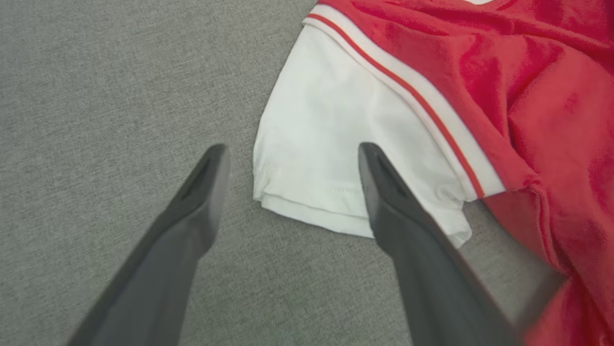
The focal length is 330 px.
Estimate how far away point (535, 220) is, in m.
0.164
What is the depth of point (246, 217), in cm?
17.6
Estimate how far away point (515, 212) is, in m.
0.173
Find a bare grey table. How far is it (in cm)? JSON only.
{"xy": [21, 135], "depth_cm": 17.9}
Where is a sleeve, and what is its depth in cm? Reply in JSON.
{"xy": [323, 121], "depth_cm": 19.6}
